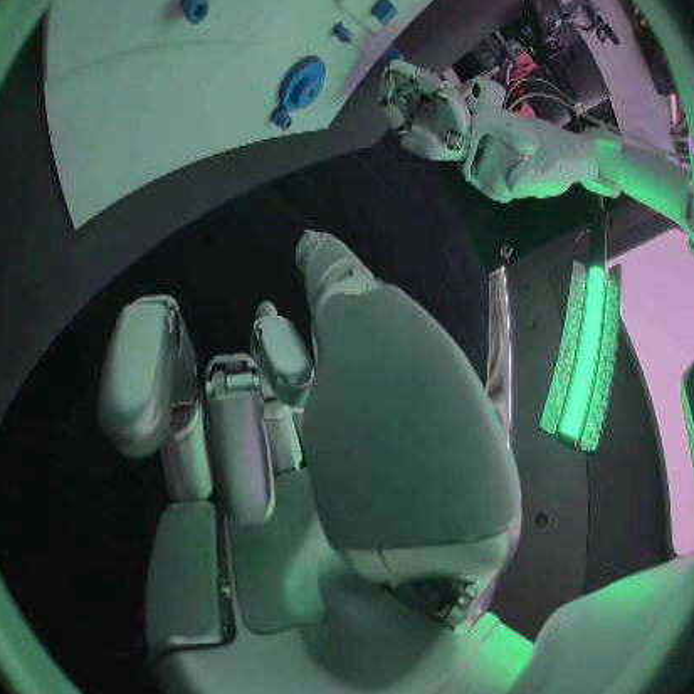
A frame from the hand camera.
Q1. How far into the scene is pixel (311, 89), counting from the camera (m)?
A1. around 0.188 m

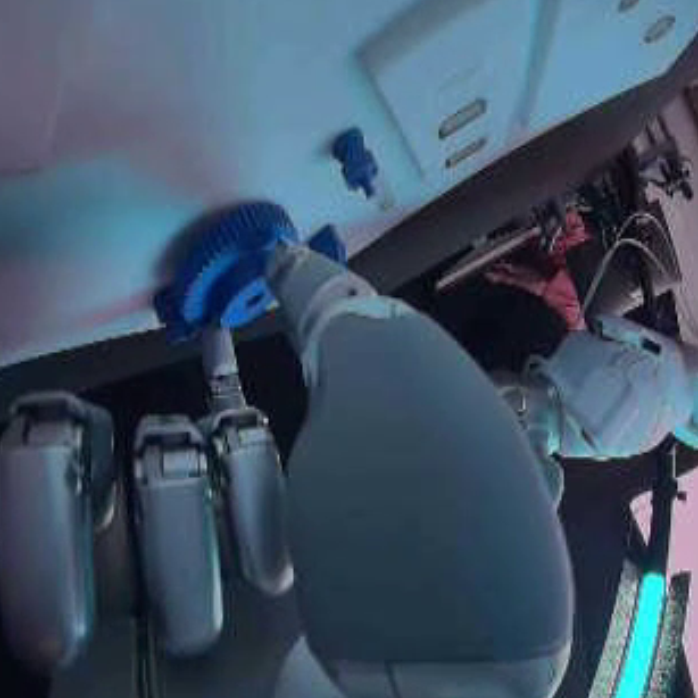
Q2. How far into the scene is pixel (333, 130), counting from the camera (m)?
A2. around 0.104 m

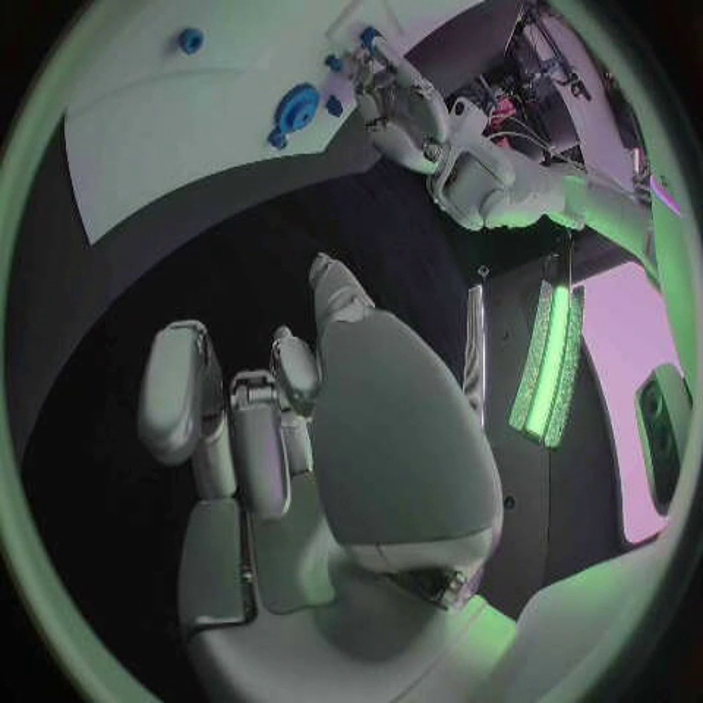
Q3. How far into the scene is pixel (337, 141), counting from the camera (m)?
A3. around 0.333 m

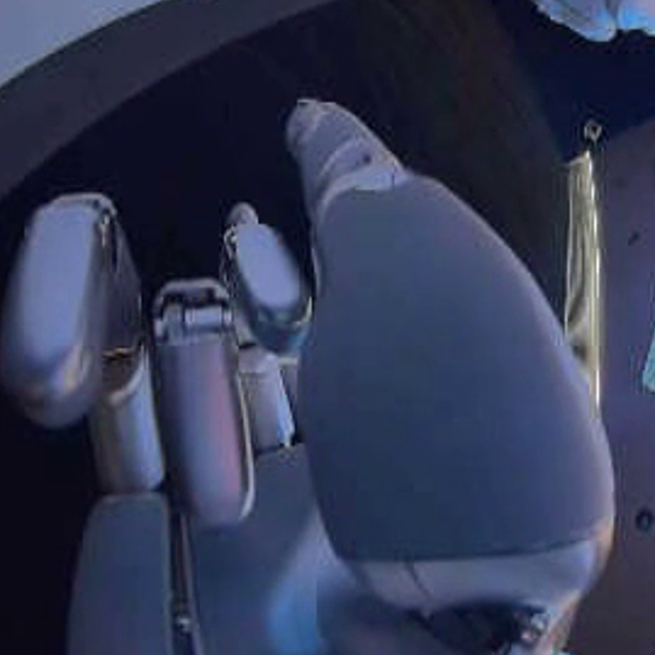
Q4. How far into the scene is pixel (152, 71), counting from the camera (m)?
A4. around 0.252 m

